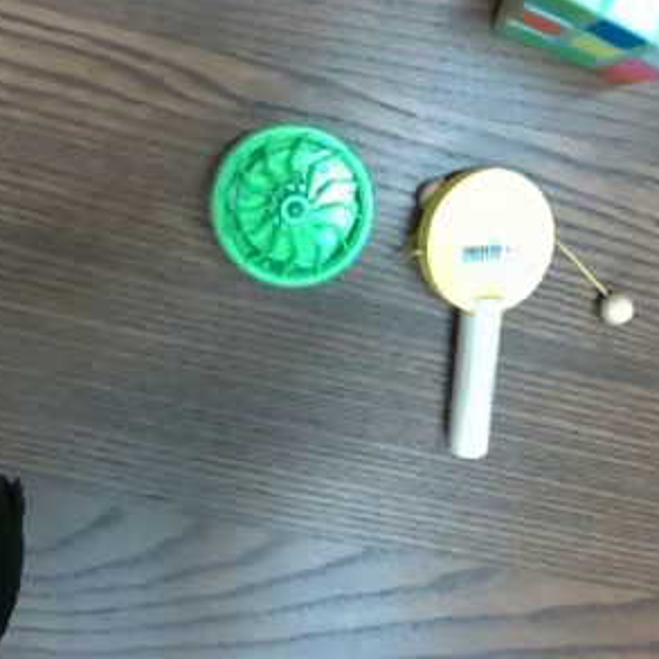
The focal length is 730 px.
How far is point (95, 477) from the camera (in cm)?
25.7
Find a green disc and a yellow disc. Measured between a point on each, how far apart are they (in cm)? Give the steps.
Green disc: at (293, 199), depth ≈ 23.0 cm
Yellow disc: at (486, 223), depth ≈ 24.8 cm
Gap across the image ≈ 6.4 cm
Depth gap = 24.8 − 23.0 = 1.8 cm
Total distance = √(gap across the image² + depth gap²) = √(6.4² + 1.8²) = 6.6 cm
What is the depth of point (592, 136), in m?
0.265
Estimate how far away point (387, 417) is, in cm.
26.9
